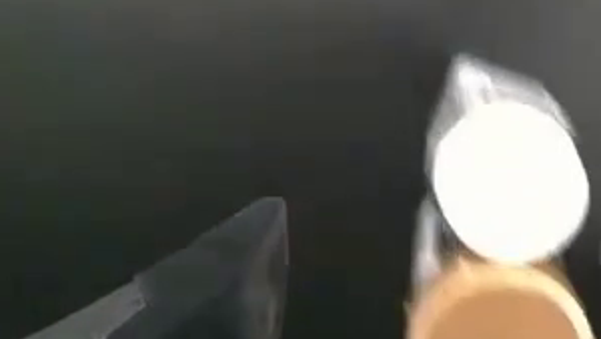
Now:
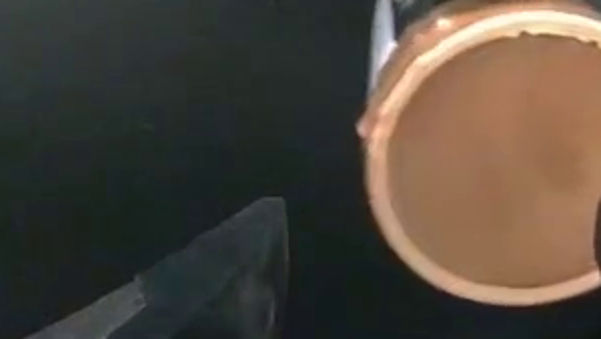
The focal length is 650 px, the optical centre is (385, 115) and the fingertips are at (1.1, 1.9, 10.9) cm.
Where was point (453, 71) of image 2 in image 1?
[472, 304]
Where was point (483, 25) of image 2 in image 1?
[490, 282]
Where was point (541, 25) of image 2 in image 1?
[519, 284]
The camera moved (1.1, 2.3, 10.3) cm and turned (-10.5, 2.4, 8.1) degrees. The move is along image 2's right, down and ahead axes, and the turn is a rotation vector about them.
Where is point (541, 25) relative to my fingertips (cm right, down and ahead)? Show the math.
Same point in image 1: (519, 284)
Lens distortion: small
Corrected for the turn = (519, 284) rotated by (10.5, -2.4, -8.1) degrees = (501, 143)
Parallax in y = 143 − 25 = 118 px
Pixels from centre = 143 − 115 = 28 px
Depth = (focal length × move down − pixels from centre × move ahead) / parallax = (650 × 2.3 − 28 × 10.3) / 118 = (1495 − 288.4) / 118 = 1206.6 / 118 = 10.2 cm
Right of the camera = (x − centre x) × depth / focal length = (541 − 385) × 10.2 / 650 = 2.4 cm
Down from the camera = (y − centre y) × depth / focal length = (25 − 115) × 10.2 / 650 = -1.4 cm
Offset = (right, down, depth) − fingertips = (2.4, -1.4, 10.2) − (1.1, 1.9, 10.9) = (1.3, -3.3, -0.7) cm
If I closed now, would that point be between the fingertips? no
